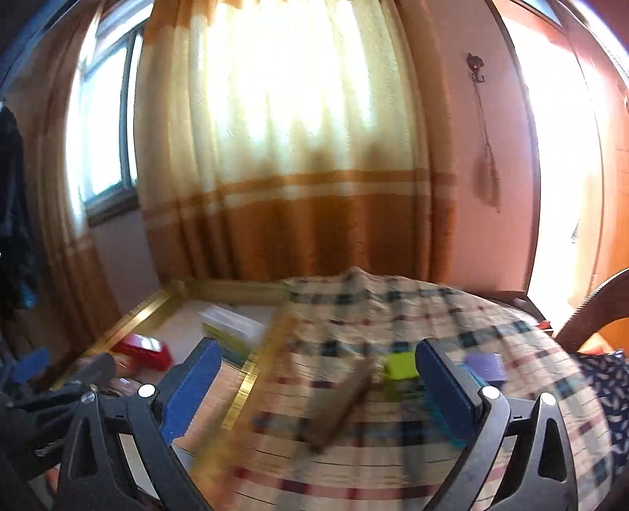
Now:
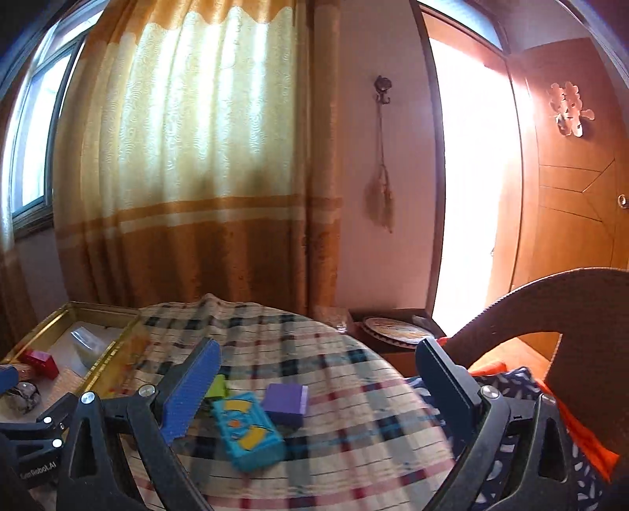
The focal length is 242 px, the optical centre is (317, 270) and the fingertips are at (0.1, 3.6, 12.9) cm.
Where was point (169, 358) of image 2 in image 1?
[331, 337]
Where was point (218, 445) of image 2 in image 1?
[429, 426]
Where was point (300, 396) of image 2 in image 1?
[496, 364]
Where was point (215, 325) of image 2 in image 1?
[374, 299]
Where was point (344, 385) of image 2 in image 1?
[521, 353]
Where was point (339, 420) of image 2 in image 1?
[526, 384]
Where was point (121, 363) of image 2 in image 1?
[274, 347]
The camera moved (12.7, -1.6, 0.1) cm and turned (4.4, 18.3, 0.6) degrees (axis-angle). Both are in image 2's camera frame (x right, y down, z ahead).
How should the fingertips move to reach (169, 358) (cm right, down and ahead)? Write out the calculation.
Match in image 1: (331, 337)
Lens distortion: too large to triangulate
Depth ~ 26.4 cm
Right of the camera ~ -19.7 cm
Down from the camera ~ 11.7 cm
Offset = (right, down, depth) - fingertips = (-19.7, 11.7, 26.4) - (0.1, 3.6, 12.9) = (-19.8, 8.1, 13.5) cm
Between the fingers? no
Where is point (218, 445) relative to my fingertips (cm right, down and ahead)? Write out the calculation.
Match in image 1: (429, 426)
Lens distortion: too large to triangulate
Depth ~ 15.9 cm
Right of the camera ~ -8.7 cm
Down from the camera ~ 15.4 cm
Offset = (right, down, depth) - fingertips = (-8.7, 15.4, 15.9) - (0.1, 3.6, 12.9) = (-8.8, 11.8, 3.0) cm
Between the fingers? no
